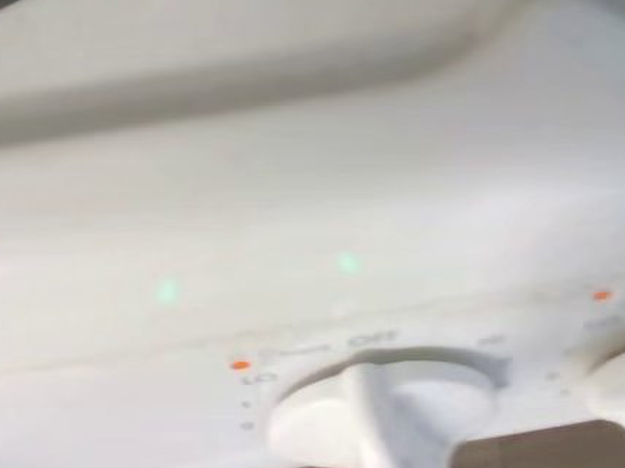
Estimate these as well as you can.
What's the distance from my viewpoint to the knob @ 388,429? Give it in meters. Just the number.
0.165

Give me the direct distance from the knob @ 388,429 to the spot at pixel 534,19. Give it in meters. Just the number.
0.078

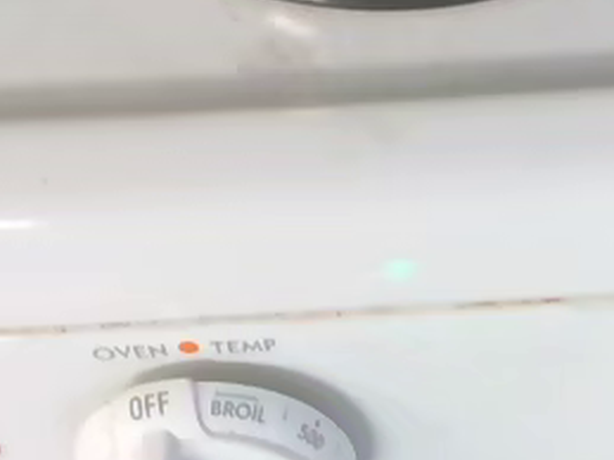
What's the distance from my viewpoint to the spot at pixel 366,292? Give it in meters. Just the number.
0.279

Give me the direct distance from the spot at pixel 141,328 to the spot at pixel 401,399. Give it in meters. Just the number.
0.058

